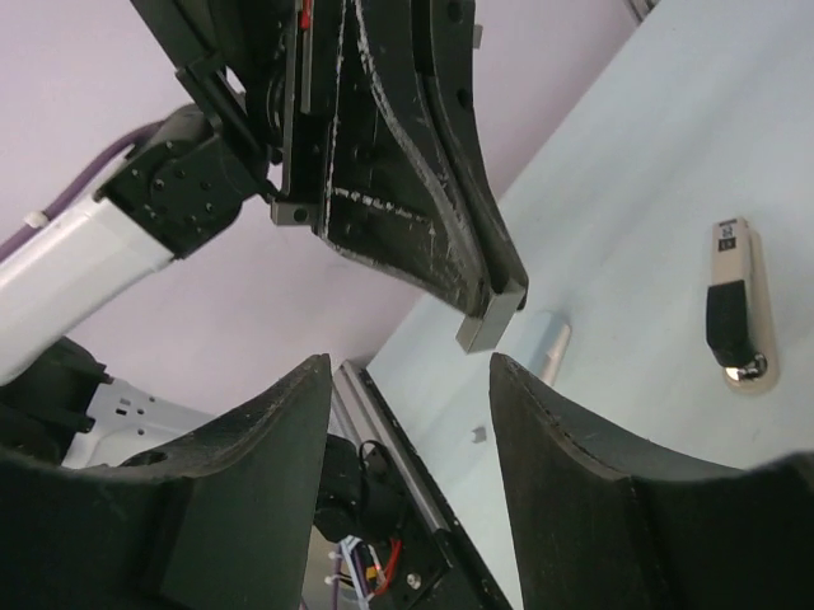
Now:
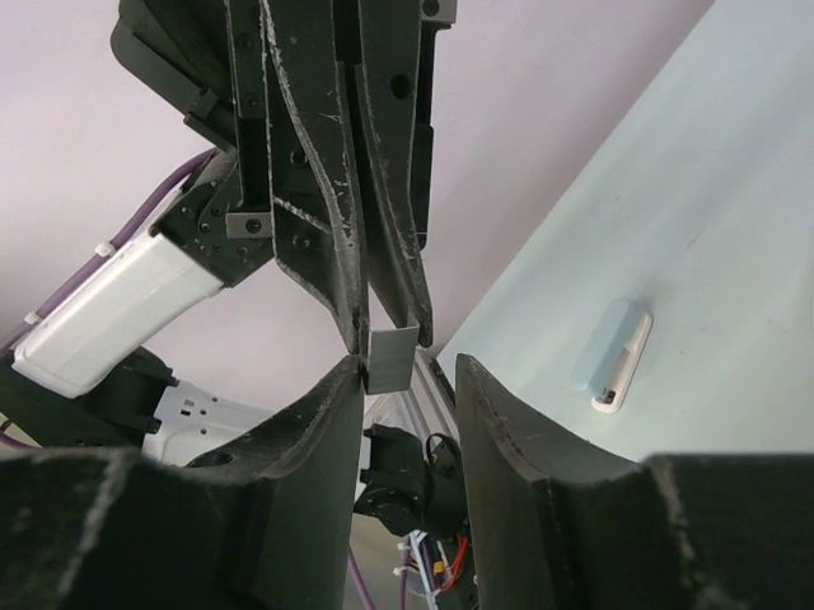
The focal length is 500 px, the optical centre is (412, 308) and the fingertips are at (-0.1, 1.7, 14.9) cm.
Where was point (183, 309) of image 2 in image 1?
[127, 285]
